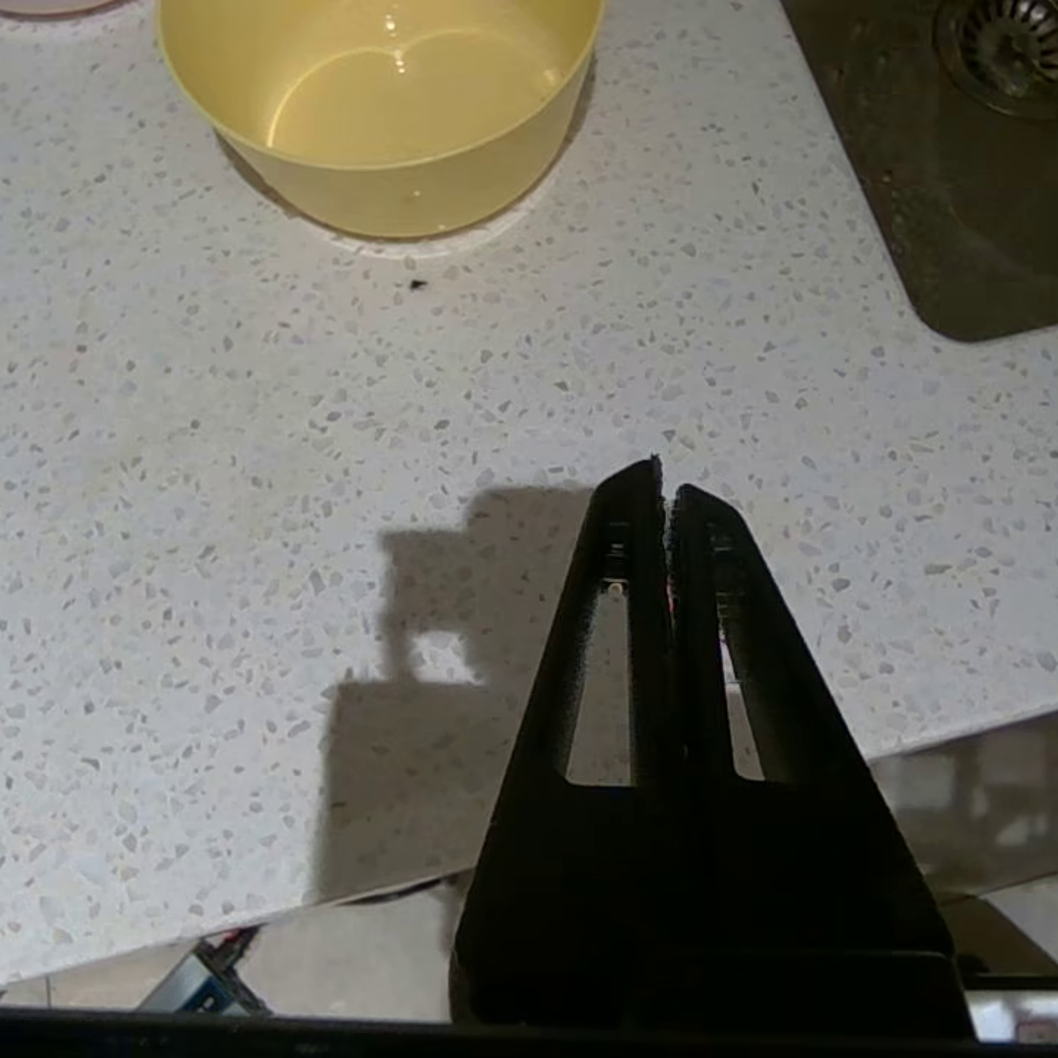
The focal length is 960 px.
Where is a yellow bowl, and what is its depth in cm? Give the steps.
Pixel: (390, 105)
Edge pixels: (209, 119), (570, 119)
Span in the image = 570 - 209 = 361 px
Real span ≈ 10.2 cm
Depth = focal length · real span / span in the image = 960 · 10.2 / 361 = 27.1 cm
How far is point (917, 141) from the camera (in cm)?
28.4
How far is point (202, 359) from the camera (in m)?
0.272
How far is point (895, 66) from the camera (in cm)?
29.3
